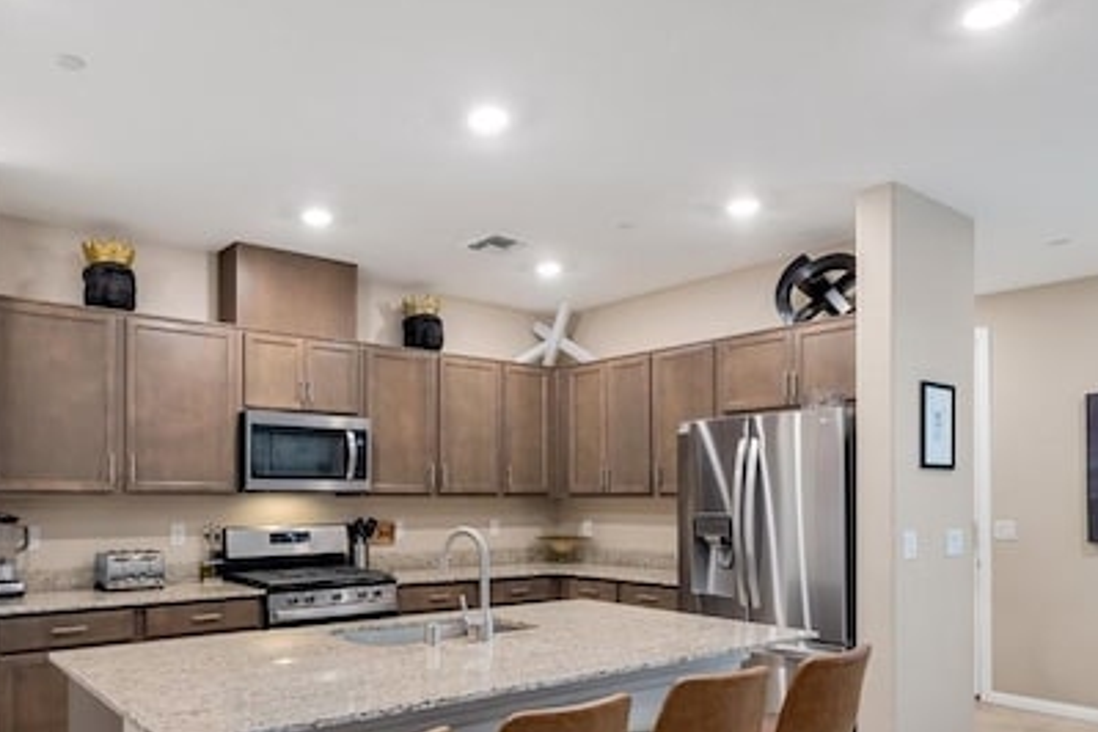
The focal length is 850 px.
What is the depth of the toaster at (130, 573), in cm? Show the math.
Edge pixels: (93, 571), (166, 569)
Physical size ≈ 35.8 cm
Size in pixels = √((166 − 93)² + (571 − 569)²) = 73 px
Distance from the camera = focal length × physical size ÷ size in pixels = 850 × 35.8 ÷ 73 = 416.8 cm
